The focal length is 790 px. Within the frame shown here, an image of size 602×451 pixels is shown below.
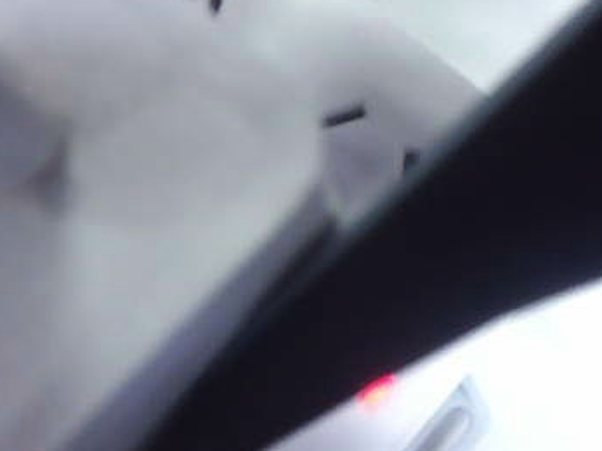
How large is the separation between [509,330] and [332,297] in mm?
88

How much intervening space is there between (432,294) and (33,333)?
27mm

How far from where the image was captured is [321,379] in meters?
0.061

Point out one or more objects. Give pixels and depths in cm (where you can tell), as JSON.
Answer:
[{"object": "socket", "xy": [434, 448], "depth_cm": 12.1}, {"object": "charger", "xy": [78, 202]}]

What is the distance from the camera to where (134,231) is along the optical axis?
5.1 cm

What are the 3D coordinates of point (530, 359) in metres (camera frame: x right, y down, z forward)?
(0.039, 0.023, 0.135)

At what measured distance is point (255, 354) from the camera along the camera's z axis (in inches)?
2.44

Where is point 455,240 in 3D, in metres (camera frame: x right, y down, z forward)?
(0.010, 0.001, 0.053)

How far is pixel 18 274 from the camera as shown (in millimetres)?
51

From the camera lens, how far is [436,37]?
0.159m

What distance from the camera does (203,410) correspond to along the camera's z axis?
0.066 meters

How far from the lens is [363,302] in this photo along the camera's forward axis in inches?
2.25

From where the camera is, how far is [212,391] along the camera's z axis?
65 millimetres
